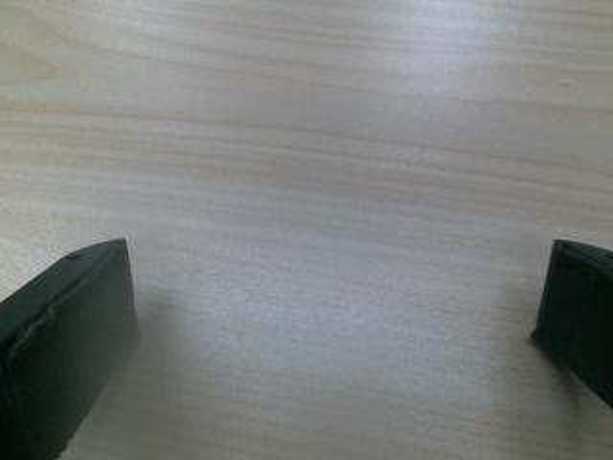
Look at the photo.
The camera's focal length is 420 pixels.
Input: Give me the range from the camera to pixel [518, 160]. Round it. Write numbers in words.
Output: Twelve centimetres.
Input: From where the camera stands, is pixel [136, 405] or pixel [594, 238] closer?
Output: Pixel [136, 405].
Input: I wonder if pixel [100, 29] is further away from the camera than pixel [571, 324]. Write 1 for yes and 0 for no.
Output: 1
